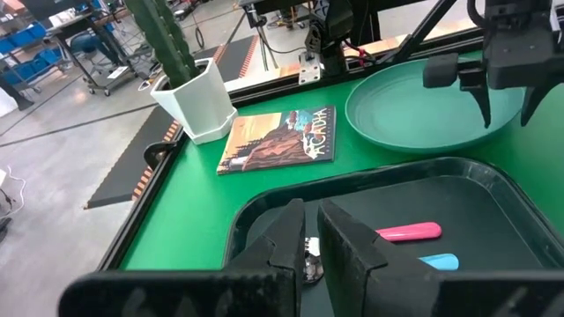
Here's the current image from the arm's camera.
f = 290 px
Figure out the distance from the fingertips to the tray located at (455, 192). (in millimetres) Roughly is fine.

around 311mm

